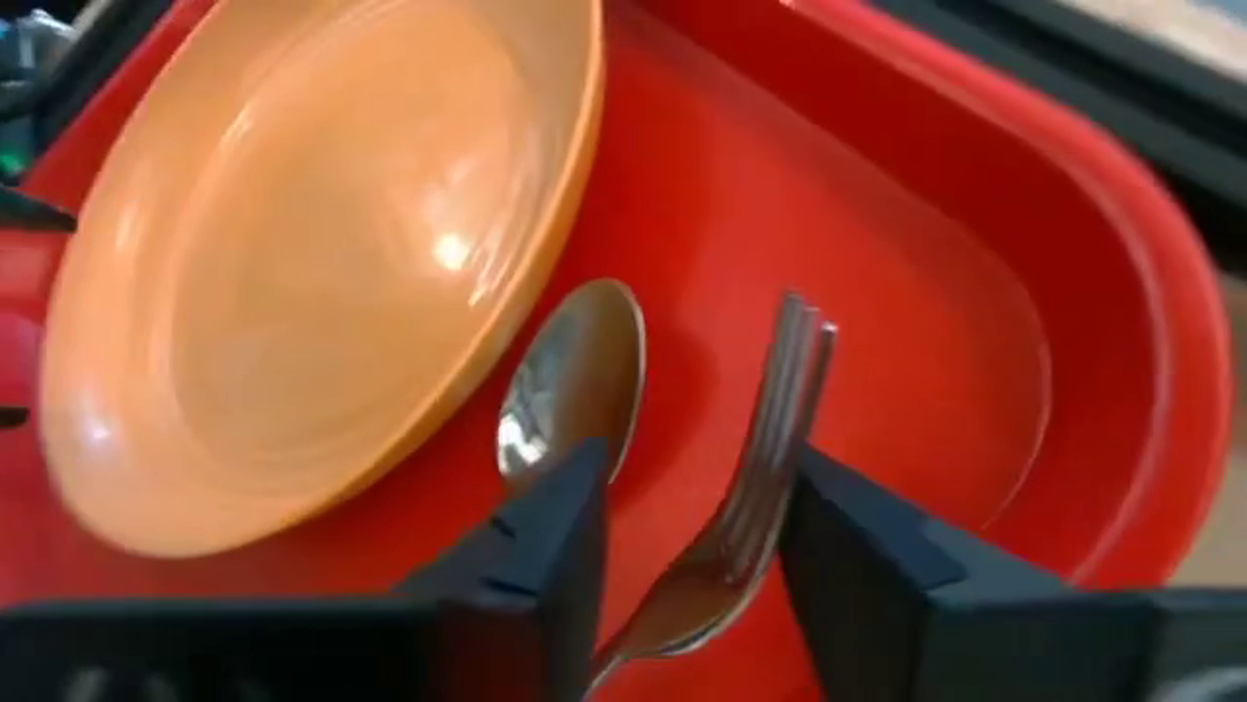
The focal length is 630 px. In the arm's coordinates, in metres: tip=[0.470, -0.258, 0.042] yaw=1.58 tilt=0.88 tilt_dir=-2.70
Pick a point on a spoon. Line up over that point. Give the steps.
Spoon: at (575, 371)
Where the gripper would land: (759, 500)
Gap right in the picture ≈ -0.036 m
Gap up in the picture ≈ 0.029 m
Picture right, in the arm's axes = (cos(yaw), sin(yaw)) = (cos(1.58), sin(1.58)) = (-0.009, 1.000)
Picture up, in the arm's axes = (-sin(yaw), cos(yaw)) = (-1.000, -0.009)
Move = gap right * picture right + gap up * picture up = -0.036 * (-0.009, 1.000) + 0.029 * (-1.000, -0.009) = (-0.029, -0.036) m
New position = tip + move = (0.470, -0.258) + (-0.029, -0.036) = (0.441, -0.294) m
Length of the move = sqrt((-0.029)^2 + (-0.036)^2) = 0.046 m
Lined up already (within 0.02 m)? 0.046 >= 0.02, so no
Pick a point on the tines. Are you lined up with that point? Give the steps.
Tines: at (731, 527)
Where the gripper would land: (759, 500)
Gap right in the picture ≈ 0.007 m, ignoring height (the point only appears left of the landing spot because of the viewpoint)
Gap up in the picture ≈ -0.012 m
Picture right, in the arm's axes = (cos(yaw), sin(yaw)) = (cos(1.58), sin(1.58)) = (-0.009, 1.000)
Picture up, in the arm's axes = (-sin(yaw), cos(yaw)) = (-1.000, -0.009)
Move = gap right * picture right + gap up * picture up = 0.007 * (-0.009, 1.000) + (-0.012) * (-1.000, -0.009) = (0.012, 0.007) m
New position = tip + move = (0.470, -0.258) + (0.012, 0.007) = (0.482, -0.251) m
Length of the move = sqrt(0.012^2 + 0.007^2) = 0.014 m
Lined up (within 0.02 m)? 0.014 < 0.02, so yes
